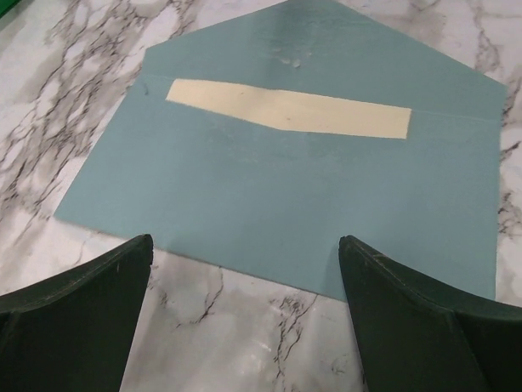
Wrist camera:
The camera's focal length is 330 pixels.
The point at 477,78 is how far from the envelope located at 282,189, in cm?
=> 12.8
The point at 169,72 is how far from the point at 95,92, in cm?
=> 5.4
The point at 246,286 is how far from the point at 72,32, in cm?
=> 25.2
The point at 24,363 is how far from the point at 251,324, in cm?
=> 9.2
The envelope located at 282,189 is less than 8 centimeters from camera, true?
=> no
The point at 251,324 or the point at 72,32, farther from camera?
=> point at 72,32
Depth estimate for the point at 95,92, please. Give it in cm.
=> 22.9
